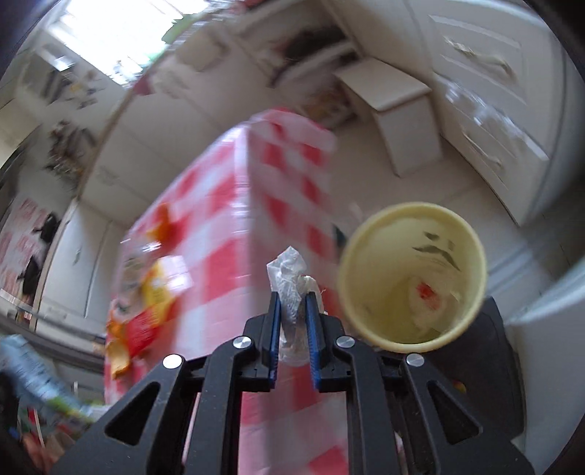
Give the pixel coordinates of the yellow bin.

(413, 278)

